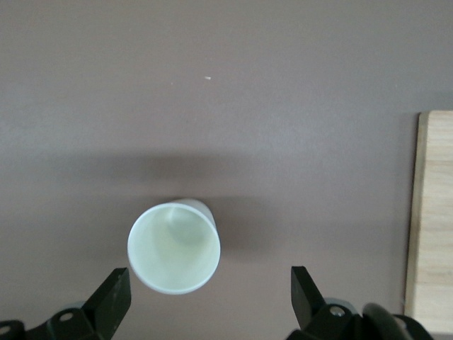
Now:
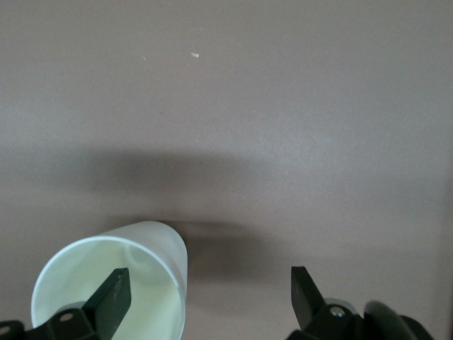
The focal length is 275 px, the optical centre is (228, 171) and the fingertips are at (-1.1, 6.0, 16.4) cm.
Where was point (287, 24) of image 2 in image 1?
[272, 49]
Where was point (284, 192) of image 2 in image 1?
[279, 171]
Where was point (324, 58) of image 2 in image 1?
[301, 72]
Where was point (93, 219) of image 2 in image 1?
[145, 200]
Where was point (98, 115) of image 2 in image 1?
[142, 126]
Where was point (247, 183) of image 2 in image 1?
[252, 167]
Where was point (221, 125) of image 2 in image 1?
[230, 127]
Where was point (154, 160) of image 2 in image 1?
[185, 156]
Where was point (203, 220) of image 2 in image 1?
[223, 195]
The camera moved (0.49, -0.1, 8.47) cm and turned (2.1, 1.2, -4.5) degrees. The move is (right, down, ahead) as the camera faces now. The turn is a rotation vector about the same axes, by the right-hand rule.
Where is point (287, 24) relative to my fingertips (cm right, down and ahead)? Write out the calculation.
Match in image 1: (272, 49)
Lens distortion: small
Without the rotation = (272, 49) rotated by (-2.1, -1.2, 4.5) degrees = (274, 65)
Shift in y = 65 − 24 = 41 px
Pixels from centre = 65 − 171 = -106 px
Depth = (focal length × move down − pixels from centre × move ahead) ÷ shift = (275 × (-0.1) − (-106) × 8.47) ÷ 41 = (-27.5 − (-897.82)) ÷ 41 = 870.32 ÷ 41 = 21.2 cm
Right of the camera = (x − centre x) × depth ÷ focal length = (287 − 228) × 21.2 ÷ 275 = 4.5 cm
Down from the camera = (y − centre y) × depth ÷ focal length = (24 − 171) × 21.2 ÷ 275 = -11.3 cm
Offset = (right, down, depth) − fingertips = (4.5, -11.3, 21.2) − (-1.1, 6.0, 16.4) = (5.6, -17.3, 4.8) cm
Between the fingers? no
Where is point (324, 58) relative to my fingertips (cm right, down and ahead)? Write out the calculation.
Match in image 1: (301, 72)
Lens distortion: small
Without the rotation = (301, 72) rotated by (-2.1, -1.2, 4.5) degrees = (301, 89)
Shift in y = 89 − 58 = 31 px
Pixels from centre = 89 − 171 = -82 px
Depth = (focal length × move down − pixels from centre × move ahead) ÷ shift = (275 × (-0.1) − (-82) × 8.47) ÷ 31 = (-27.5 − (-694.54)) ÷ 31 = 667.04 ÷ 31 = 21.5 cm
Right of the camera = (x − centre x) × depth ÷ focal length = (324 − 228) × 21.5 ÷ 275 = 7.5 cm
Down from the camera = (y − centre y) × depth ÷ focal length = (58 − 171) × 21.5 ÷ 275 = -8.8 cm
Offset = (right, down, depth) − fingertips = (7.5, -8.8, 21.5) − (-1.1, 6.0, 16.4) = (8.6, -14.8, 5.1) cm
Between the fingers? no
